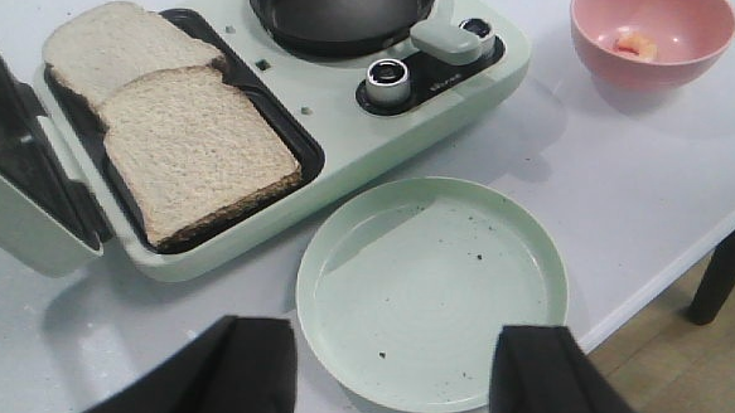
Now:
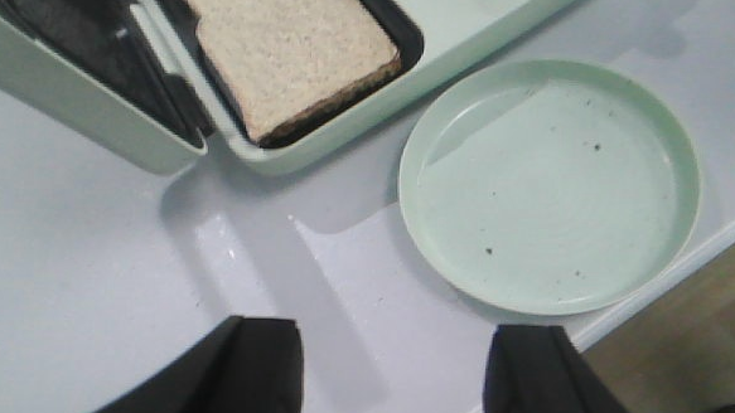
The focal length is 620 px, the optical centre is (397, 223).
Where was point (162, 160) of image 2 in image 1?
[55, 259]
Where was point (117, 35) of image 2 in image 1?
[22, 141]
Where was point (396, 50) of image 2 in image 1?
[298, 164]
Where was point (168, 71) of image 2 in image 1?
[70, 177]
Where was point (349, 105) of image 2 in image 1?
[251, 212]
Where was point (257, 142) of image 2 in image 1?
[156, 247]
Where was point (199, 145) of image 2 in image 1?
[96, 247]
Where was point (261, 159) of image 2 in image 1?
[158, 264]
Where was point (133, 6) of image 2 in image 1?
[40, 118]
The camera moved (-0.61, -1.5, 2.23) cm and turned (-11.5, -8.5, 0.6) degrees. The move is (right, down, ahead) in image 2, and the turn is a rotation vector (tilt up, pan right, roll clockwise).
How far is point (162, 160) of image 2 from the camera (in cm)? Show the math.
Match in image 1: (55, 259)
Lens distortion: small
With the camera's turn undone = (55, 259) rotated by (11.5, 8.5, -0.6) degrees = (164, 138)
Parallax in y = 138 − 160 = -22 px
Pixels from centre = 138 − 223 = -85 px
Depth = (focal length × move down − pixels from centre × move ahead) / parallax = (620 × (-1.5) − (-85) × 2.23) / (-22) = (-930 − (-189.55)) / (-22) = -740.45 / (-22) = 33.7 cm
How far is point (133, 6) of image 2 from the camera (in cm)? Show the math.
Match in image 1: (40, 118)
Lens distortion: small
With the camera's turn undone = (40, 118) rotated by (11.5, 8.5, -0.6) degrees = (137, 0)
Parallax in y = 0 − 6 = -6 px, too small to triangulate
Estimated depth ≈ 43.9 cm
